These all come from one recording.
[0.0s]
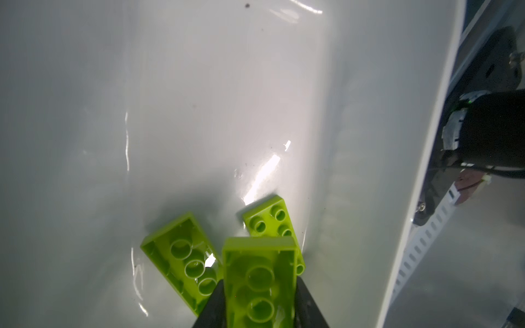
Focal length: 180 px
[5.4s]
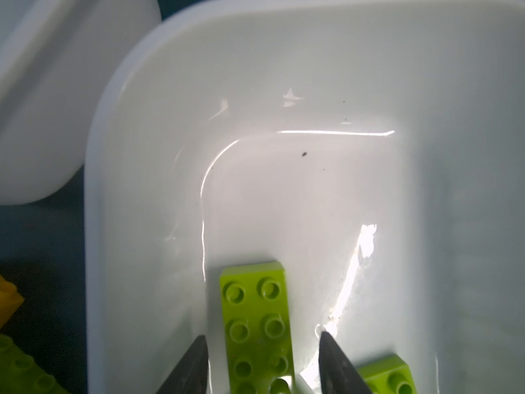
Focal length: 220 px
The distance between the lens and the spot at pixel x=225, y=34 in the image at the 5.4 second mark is 7.1 centimetres.
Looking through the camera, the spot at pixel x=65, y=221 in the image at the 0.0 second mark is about 10.2 centimetres away.
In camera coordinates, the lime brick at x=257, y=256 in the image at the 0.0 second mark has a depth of 7.8 centimetres.
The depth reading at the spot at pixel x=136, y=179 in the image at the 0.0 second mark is 10.7 centimetres.
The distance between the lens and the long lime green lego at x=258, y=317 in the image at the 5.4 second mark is 10.0 centimetres.
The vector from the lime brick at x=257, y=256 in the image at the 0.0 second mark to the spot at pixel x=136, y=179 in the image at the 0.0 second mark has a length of 8.2 centimetres.
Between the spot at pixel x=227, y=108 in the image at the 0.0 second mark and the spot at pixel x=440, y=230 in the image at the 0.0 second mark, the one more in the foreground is the spot at pixel x=227, y=108 in the image at the 0.0 second mark.
